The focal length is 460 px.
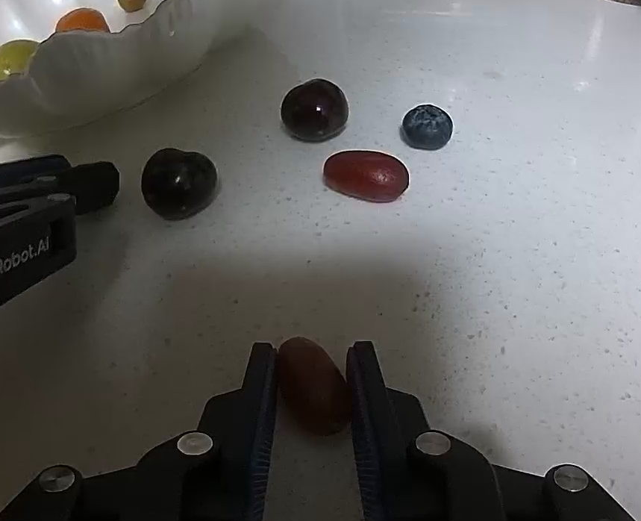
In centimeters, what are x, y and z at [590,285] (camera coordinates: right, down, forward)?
(9.4, 1.0, 14.1)

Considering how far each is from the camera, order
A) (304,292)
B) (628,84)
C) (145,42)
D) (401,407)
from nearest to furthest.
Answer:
1. (401,407)
2. (304,292)
3. (145,42)
4. (628,84)

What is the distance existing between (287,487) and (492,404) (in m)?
0.06

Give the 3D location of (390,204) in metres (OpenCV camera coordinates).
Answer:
(0.027, -0.021, 0.172)

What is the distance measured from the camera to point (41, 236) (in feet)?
0.32

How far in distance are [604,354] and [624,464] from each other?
0.121 ft

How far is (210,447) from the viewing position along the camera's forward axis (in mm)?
74

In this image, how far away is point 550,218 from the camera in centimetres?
16.1

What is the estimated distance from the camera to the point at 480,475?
0.07m

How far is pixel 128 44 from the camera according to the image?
0.17 meters

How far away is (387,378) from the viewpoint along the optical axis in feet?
0.43

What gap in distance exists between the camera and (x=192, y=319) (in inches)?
5.84

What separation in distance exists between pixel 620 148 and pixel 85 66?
0.25 metres

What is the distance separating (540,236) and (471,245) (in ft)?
0.09

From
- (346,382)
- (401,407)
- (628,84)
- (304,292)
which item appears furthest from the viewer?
(628,84)

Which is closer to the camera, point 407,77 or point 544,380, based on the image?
point 544,380

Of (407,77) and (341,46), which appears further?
(341,46)

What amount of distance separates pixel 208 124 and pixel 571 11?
29.8cm

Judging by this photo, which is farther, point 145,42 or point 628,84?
point 628,84

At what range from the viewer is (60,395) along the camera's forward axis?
132 millimetres

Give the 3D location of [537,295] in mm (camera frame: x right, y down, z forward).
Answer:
(72, 13, 141)

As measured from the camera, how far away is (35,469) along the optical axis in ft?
0.38

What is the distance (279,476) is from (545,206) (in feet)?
0.45
